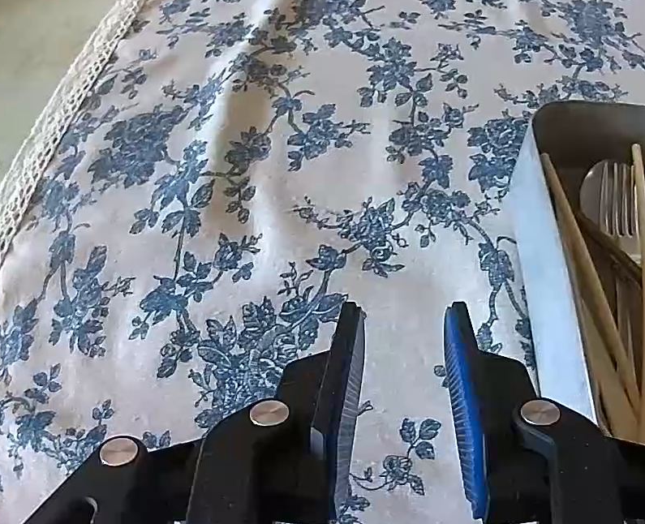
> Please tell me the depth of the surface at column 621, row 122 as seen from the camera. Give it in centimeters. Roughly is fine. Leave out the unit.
22
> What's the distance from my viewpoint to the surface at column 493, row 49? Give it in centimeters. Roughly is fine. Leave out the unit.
33
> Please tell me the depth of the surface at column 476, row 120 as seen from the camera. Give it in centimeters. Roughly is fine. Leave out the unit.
29
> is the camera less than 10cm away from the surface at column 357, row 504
no
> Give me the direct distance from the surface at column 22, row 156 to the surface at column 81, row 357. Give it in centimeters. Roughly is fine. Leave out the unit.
16
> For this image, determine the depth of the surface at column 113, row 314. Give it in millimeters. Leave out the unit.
237
